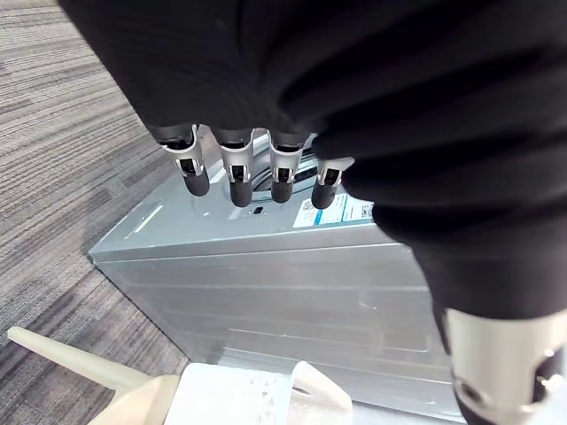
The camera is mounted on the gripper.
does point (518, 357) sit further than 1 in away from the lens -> yep
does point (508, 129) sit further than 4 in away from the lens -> nope
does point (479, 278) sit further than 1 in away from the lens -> yep
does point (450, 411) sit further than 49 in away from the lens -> nope
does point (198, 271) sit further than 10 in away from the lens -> yep
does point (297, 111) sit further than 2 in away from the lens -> yep
